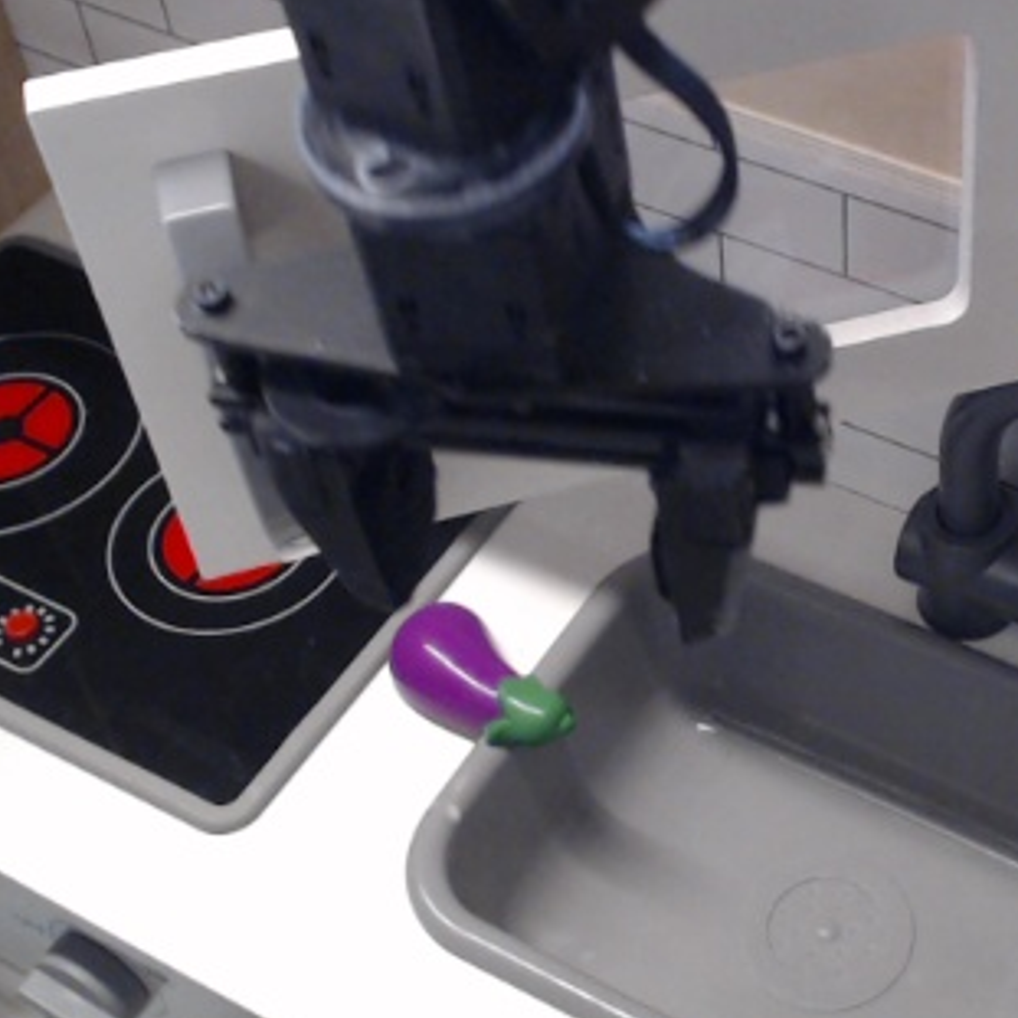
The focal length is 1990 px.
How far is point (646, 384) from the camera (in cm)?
29.9
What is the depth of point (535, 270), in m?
0.28
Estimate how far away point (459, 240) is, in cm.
27.7
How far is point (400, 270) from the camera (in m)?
0.28
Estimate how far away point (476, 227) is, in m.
0.27
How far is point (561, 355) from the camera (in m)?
0.30
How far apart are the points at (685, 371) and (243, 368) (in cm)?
7.8
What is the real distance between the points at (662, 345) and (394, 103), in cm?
6.2
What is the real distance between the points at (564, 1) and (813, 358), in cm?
7.4
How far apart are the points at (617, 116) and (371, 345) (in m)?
0.05
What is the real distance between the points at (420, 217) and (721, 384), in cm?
5.7
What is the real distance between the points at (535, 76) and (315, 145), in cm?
3.3
